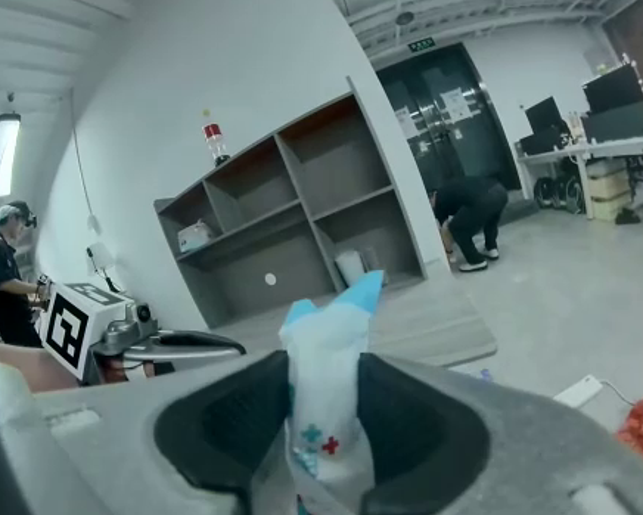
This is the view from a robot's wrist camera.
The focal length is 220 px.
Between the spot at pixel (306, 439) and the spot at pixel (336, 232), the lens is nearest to the spot at pixel (306, 439).
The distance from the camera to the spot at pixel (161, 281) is 1.09m.
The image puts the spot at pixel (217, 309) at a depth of 0.96m.
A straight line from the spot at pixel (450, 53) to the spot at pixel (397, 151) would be 3.50m long.
